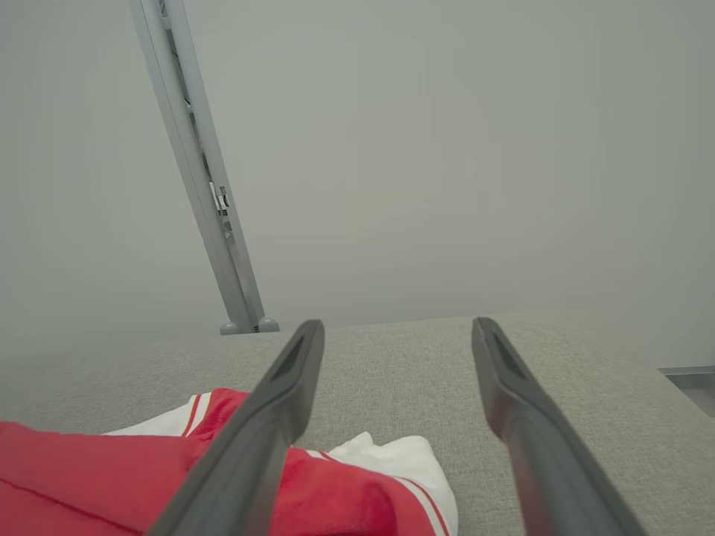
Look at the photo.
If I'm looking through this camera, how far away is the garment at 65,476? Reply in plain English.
The garment at 65,476 sits 21.4 cm from the camera.

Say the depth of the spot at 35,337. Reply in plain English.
The spot at 35,337 lies at roughly 79.3 cm from the camera.

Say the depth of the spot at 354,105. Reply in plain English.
Measured from the camera, the spot at 354,105 is 58.0 cm away.

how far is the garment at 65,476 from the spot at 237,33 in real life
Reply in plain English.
Measured in 3D, the distance from the spot at 237,33 to the garment at 65,476 is 57.6 cm.

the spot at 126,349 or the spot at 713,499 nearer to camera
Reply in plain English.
In this photo, of the spot at 126,349 and the spot at 713,499, the one closer to the camera is the spot at 713,499.

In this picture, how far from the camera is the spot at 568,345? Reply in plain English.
The camera sees the spot at 568,345 at a depth of 34.5 cm.

